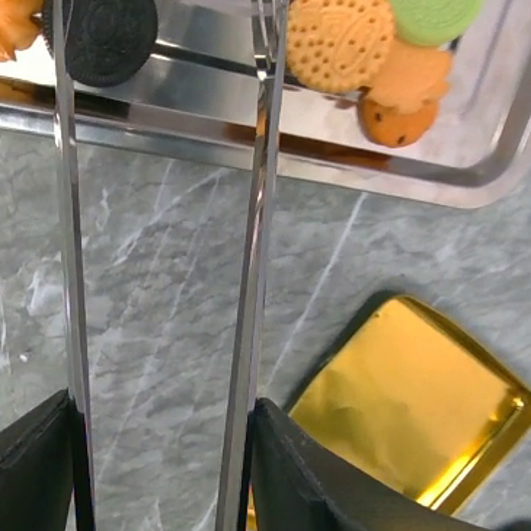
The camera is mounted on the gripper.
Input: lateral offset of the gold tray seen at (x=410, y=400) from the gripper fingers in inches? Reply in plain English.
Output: 5.9 inches to the right to line up with the gold tray seen at (x=410, y=400).
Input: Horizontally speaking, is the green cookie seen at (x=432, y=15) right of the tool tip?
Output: yes
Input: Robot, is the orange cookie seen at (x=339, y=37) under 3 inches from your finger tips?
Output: no
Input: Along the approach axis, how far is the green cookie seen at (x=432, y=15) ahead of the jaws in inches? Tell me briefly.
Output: 7.3 inches ahead.
